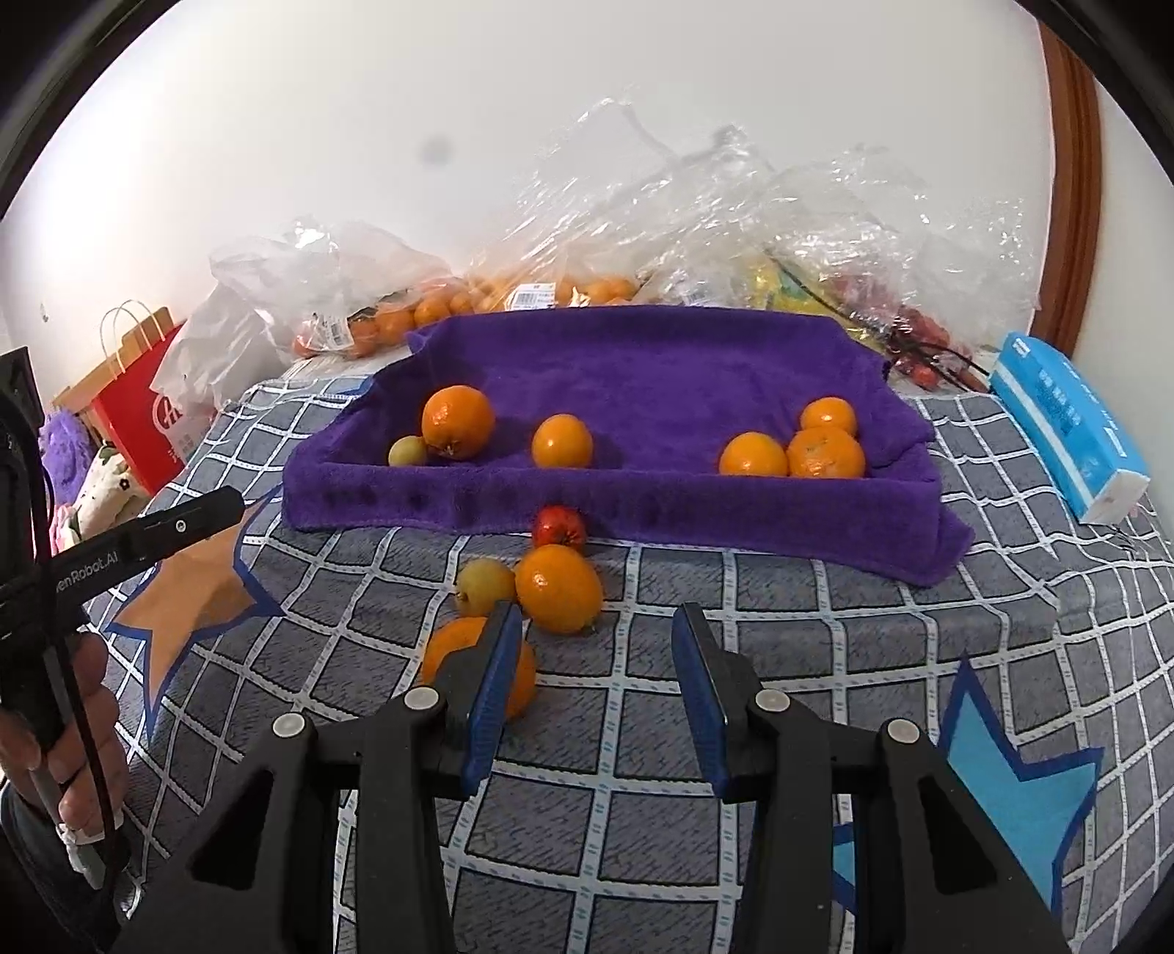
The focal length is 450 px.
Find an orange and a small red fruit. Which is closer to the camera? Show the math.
Orange: at (560, 591), depth: about 16.7 cm
Small red fruit: at (556, 525), depth: about 19.1 cm
Comparison: 16.7 < 19.1
Closer: orange
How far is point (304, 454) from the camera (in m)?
0.222
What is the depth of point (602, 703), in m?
0.153
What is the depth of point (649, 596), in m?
0.187
